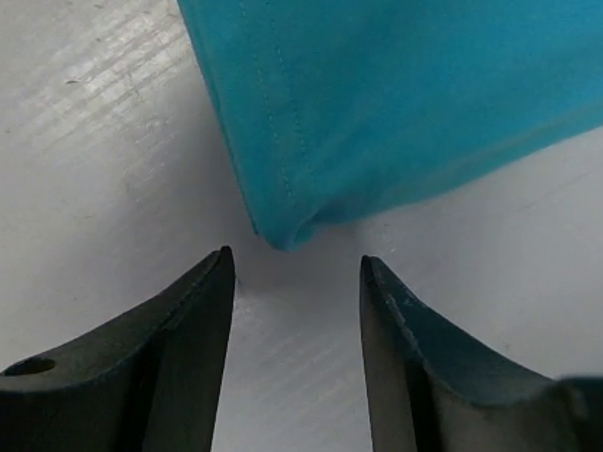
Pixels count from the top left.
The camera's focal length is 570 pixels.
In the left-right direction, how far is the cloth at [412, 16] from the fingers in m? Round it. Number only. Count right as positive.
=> 0.03
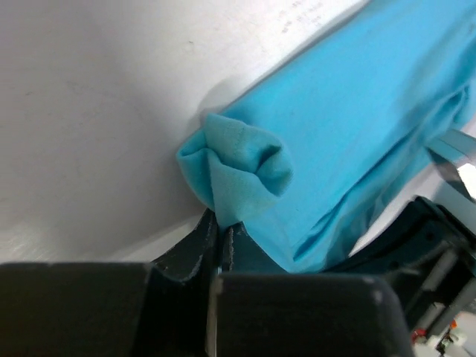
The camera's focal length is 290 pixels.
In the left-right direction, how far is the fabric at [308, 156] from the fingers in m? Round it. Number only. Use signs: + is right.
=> 0.05
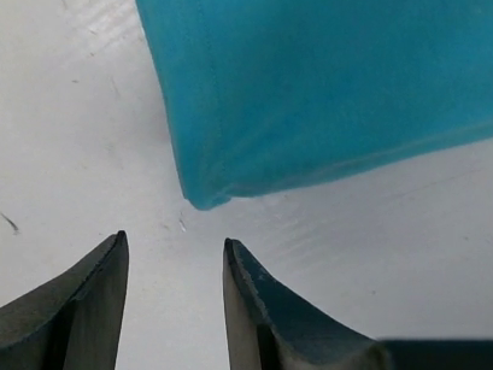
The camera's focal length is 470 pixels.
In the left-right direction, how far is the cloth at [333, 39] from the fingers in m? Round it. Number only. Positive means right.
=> 0.05
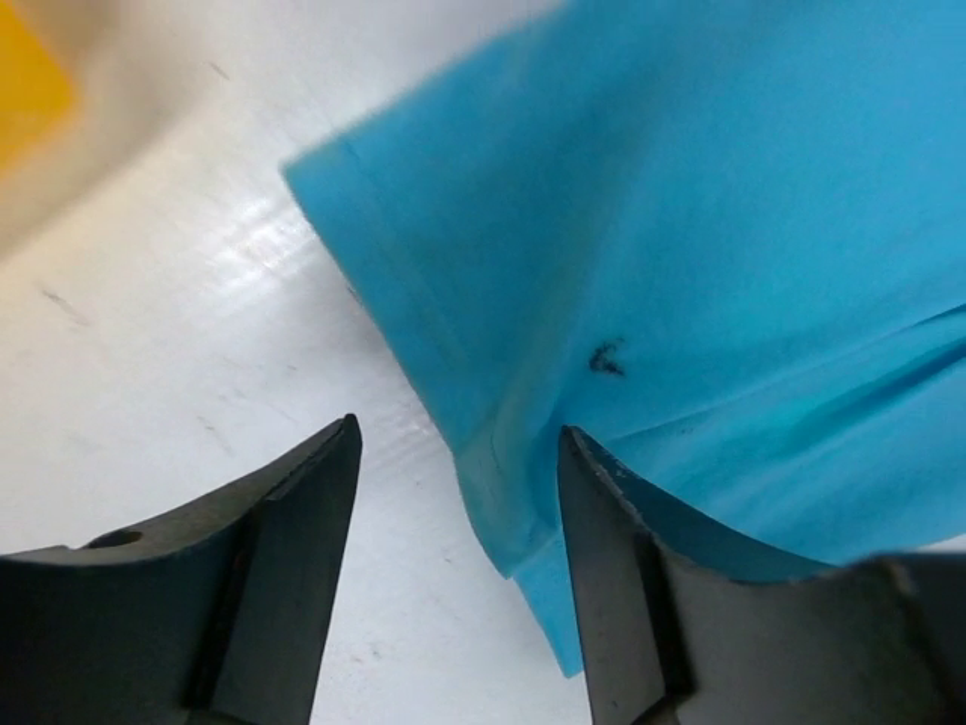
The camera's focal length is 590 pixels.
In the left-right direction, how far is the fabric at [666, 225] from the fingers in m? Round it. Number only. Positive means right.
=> 0.06
